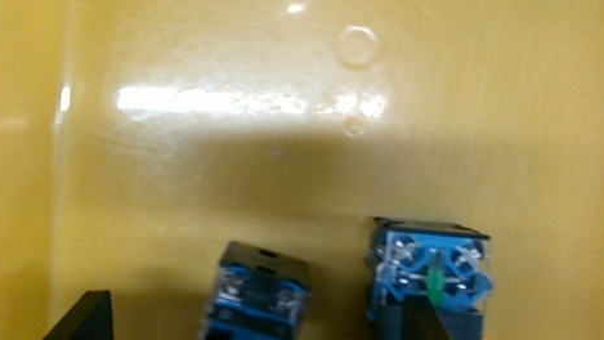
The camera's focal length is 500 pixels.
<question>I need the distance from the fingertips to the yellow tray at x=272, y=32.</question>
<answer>96 millimetres</answer>
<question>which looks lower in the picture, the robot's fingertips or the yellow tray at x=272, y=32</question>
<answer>the robot's fingertips</answer>
